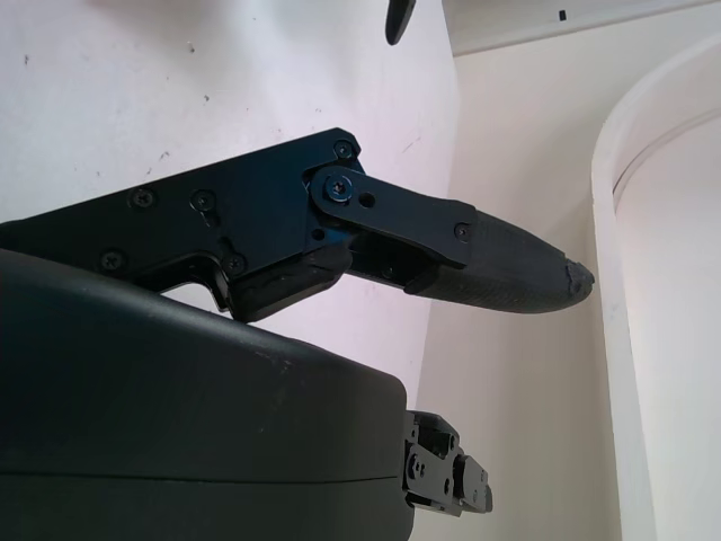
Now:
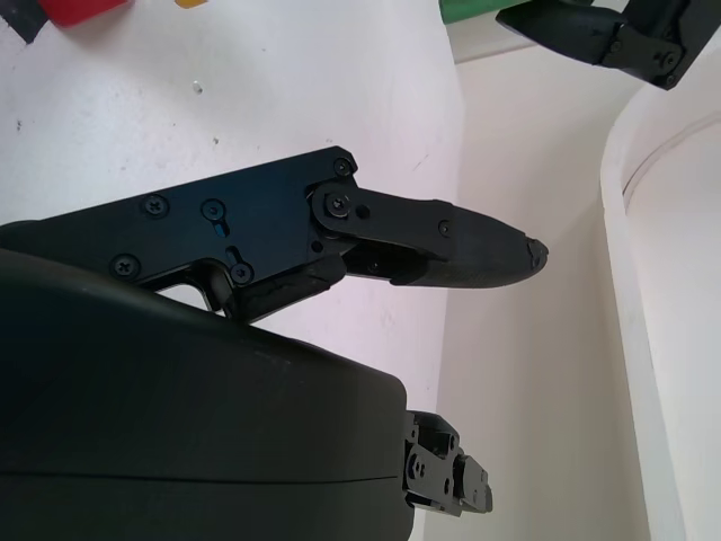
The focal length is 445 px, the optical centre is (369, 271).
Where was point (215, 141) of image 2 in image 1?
[206, 98]
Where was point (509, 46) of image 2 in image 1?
[507, 41]
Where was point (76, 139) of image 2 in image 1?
[72, 80]
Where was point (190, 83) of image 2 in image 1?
[184, 43]
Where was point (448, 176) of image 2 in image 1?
[441, 163]
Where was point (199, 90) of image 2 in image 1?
[192, 50]
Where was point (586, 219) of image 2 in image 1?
[576, 211]
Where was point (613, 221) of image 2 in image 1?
[600, 211]
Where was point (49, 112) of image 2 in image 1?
[47, 52]
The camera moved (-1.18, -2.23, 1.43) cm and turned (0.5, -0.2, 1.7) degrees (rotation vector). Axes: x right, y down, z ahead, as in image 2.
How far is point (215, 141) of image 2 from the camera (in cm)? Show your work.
Same point in image 1: (206, 98)
Lens distortion: small
Corrected for the turn = (206, 98) rotated by (-0.5, 0.2, -1.7) degrees = (203, 108)
Disparity in y = 108 - 141 = -33 px
Pixels from centre = 108 - 271 = -163 px
Depth = (focal length * move down - pixels from centre * move ahead) / disparity = (445 * (-2.23) - (-163) * 1.43) / (-33) = (-992.35 - (-233.09)) / (-33) = -759.26 / (-33) = 23.0 cm
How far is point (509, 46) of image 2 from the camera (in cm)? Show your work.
Same point in image 1: (507, 41)
Lens distortion: small
Corrected for the turn = (507, 41) rotated by (-0.5, 0.2, -1.7) degrees = (501, 42)
Disparity in x = 501 - 509 = -8 px, too small to triangulate
Depth by eye ~ 122.4 cm
